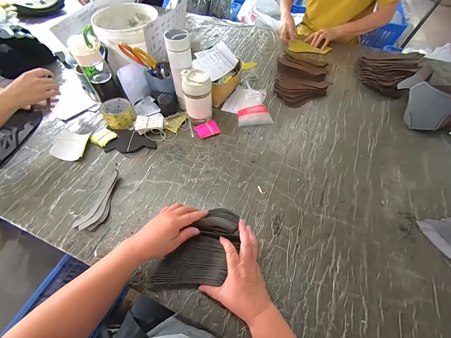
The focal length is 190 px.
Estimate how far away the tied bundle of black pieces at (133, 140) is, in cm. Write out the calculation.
Edges: (104, 147), (156, 147)
True size ~ 16.1 cm
Apparent size = 156 - 104 = 52 px
Distance from the camera = focal length * true size / apparent size = 190 * 16.1 / 52 = 58.8 cm
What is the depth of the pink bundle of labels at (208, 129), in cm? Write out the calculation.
Edges: (197, 134), (217, 125)
True size ~ 7.1 cm
Apparent size = sqrt((217 - 197)**2 + (134 - 125)**2) = 22 px
Distance from the camera = focal length * true size / apparent size = 190 * 7.1 / 22 = 61.3 cm
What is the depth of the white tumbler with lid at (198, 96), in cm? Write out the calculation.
Edges: (194, 68), (199, 124)
True size ~ 17.3 cm
Apparent size = sqrt((199 - 194)**2 + (124 - 68)**2) = 56 px
Distance from the camera = focal length * true size / apparent size = 190 * 17.3 / 56 = 58.7 cm
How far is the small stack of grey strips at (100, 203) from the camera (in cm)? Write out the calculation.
Edges: (117, 169), (72, 228)
True size ~ 18.3 cm
Apparent size = sqrt((117 - 72)**2 + (228 - 169)**2) = 74 px
Distance from the camera = focal length * true size / apparent size = 190 * 18.3 / 74 = 47.0 cm
